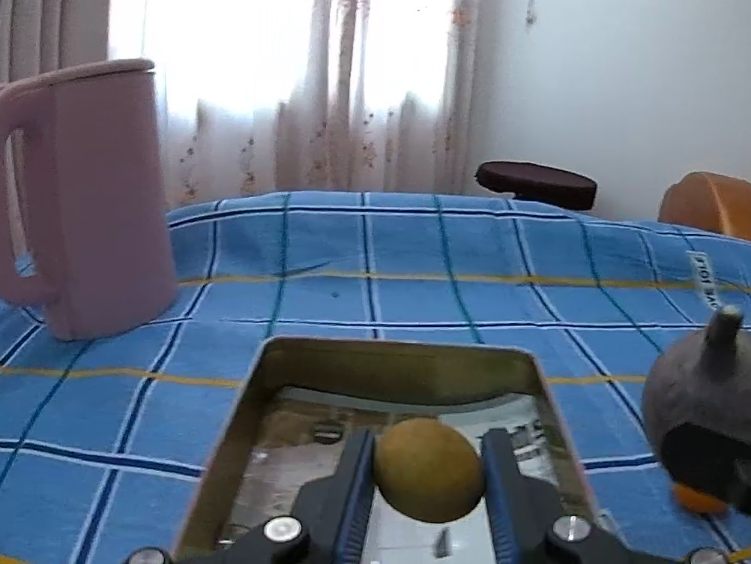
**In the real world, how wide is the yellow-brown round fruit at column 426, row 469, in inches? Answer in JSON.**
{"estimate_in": 1.0}

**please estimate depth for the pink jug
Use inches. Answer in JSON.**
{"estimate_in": 9.9}

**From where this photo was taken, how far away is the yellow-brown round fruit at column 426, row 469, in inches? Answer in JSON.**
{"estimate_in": 4.0}

